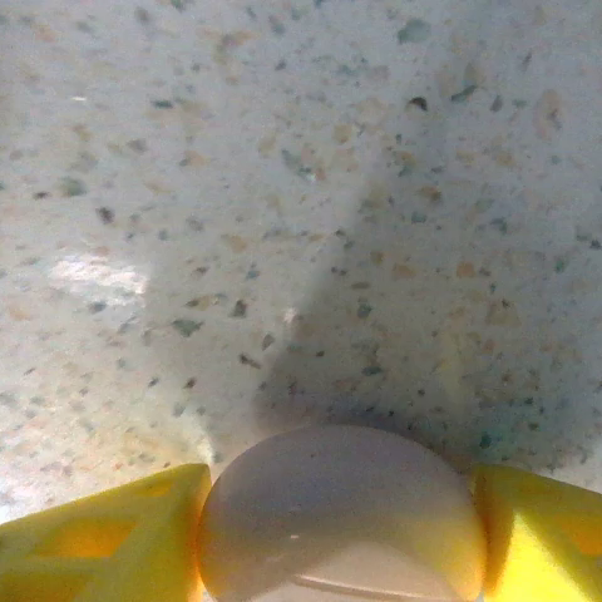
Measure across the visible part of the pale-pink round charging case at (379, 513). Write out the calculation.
Actual span ≈ 4.4 cm
Endpoints: (203, 513), (478, 513)
Span in pixels = 478 − 203 = 275 px
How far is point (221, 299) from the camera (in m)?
0.078
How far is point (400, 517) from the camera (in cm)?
7.0
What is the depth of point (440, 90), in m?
0.062
